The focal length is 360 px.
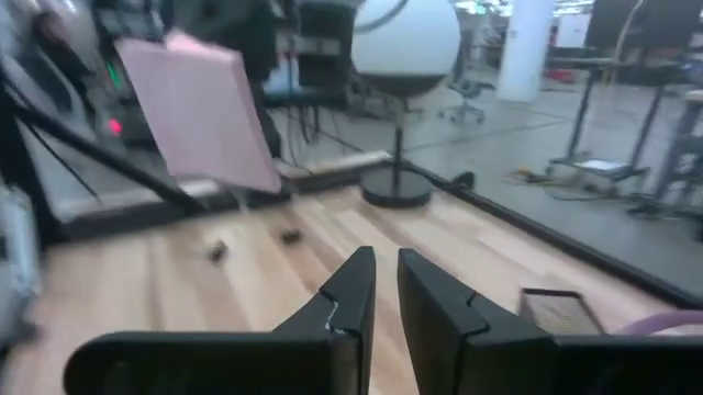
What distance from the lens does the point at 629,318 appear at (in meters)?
0.443

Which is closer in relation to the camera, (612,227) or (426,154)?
(612,227)

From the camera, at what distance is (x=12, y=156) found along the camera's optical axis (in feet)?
1.650

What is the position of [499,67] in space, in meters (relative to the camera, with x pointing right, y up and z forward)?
(2.046, 1.859, 4.959)

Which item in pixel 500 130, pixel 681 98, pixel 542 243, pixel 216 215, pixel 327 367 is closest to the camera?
pixel 327 367

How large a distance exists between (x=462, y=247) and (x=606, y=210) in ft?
9.282

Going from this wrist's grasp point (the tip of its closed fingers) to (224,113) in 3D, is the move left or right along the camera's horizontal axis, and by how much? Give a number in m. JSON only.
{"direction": "left", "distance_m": 0.071}

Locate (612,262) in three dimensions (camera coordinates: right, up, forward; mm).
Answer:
(386, -94, 525)

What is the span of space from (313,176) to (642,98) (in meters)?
3.628

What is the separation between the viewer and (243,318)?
438 mm

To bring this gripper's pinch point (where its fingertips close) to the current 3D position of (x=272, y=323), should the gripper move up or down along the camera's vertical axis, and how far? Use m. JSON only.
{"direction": "down", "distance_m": 0.132}

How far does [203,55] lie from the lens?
6.03 inches

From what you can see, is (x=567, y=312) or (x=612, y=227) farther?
(x=612, y=227)

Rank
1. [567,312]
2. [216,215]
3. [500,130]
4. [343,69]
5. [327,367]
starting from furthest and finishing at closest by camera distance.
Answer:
1. [500,130]
2. [216,215]
3. [567,312]
4. [343,69]
5. [327,367]

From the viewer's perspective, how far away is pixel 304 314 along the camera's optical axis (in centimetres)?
6.4

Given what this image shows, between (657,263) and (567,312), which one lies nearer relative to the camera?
(567,312)

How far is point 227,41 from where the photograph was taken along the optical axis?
0.733 ft

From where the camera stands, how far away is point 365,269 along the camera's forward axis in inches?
3.43

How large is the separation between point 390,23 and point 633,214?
9.838 feet

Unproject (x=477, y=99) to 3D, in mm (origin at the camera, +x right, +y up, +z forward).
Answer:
(1814, 1474, 5188)

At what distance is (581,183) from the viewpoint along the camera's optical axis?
3184mm

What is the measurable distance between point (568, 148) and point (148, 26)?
14.016 ft

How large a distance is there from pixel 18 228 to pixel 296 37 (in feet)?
1.707

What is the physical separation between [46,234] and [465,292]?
69.9cm

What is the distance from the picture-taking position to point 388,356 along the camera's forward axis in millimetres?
390

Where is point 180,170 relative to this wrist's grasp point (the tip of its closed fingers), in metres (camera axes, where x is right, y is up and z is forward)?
(-0.113, 0.036, 0.102)

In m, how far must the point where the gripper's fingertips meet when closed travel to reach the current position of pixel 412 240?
0.509
